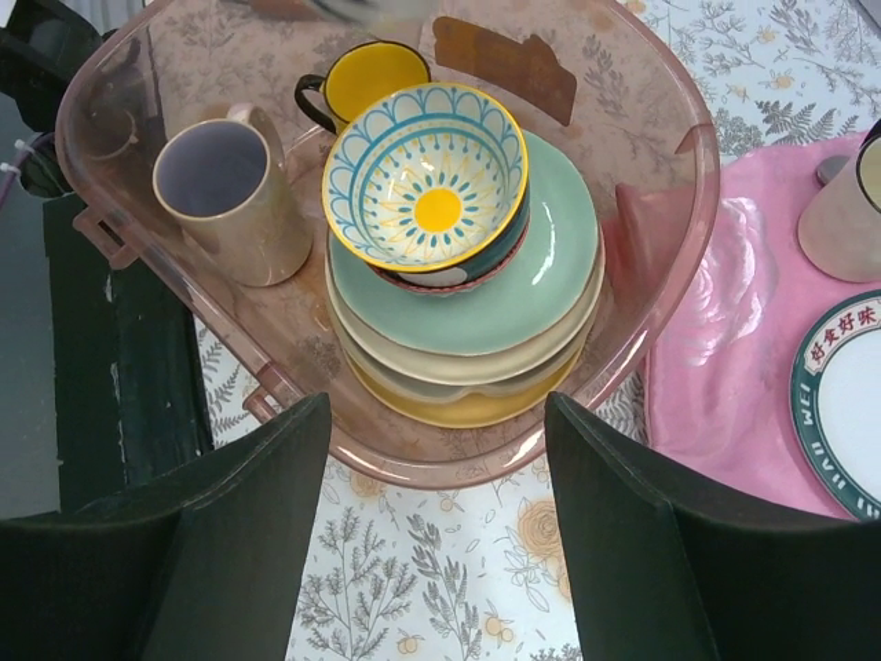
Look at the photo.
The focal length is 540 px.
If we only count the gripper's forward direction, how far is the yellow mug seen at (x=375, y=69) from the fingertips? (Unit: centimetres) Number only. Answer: 38.3
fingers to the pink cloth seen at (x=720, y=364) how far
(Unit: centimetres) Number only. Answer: 33.7
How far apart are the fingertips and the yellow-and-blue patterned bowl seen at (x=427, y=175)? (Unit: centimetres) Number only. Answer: 24.5
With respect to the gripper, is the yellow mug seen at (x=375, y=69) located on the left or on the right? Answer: left
